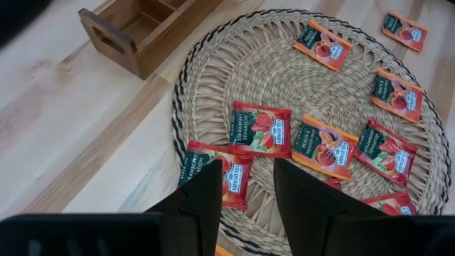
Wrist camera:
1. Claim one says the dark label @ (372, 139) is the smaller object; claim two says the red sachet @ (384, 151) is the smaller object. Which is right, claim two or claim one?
claim one
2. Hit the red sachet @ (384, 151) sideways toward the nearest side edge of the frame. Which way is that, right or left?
right
